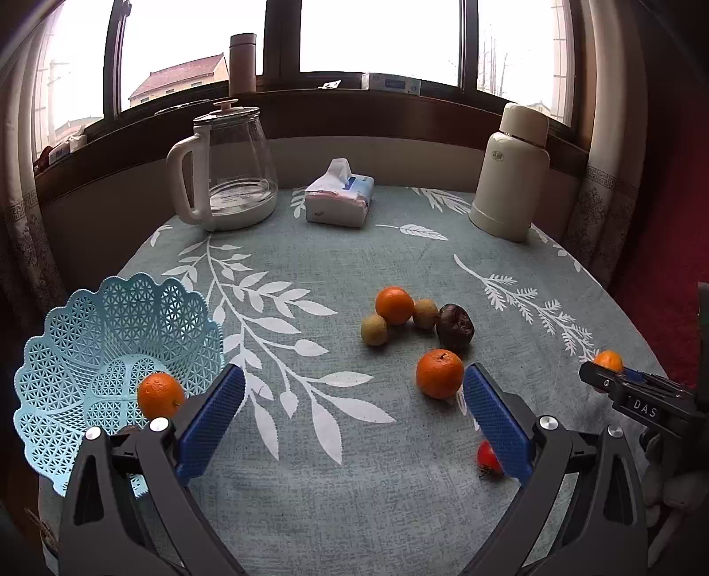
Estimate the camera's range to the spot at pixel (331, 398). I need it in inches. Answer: roughly 7.9 inches
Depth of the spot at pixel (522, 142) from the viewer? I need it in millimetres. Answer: roughly 334 millimetres
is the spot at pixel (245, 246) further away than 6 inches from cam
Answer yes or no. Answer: yes
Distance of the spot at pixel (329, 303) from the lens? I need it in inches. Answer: roughly 11.0 inches
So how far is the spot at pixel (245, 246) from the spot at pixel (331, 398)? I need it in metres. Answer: roughly 0.248 metres
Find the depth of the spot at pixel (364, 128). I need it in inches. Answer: roughly 21.5 inches
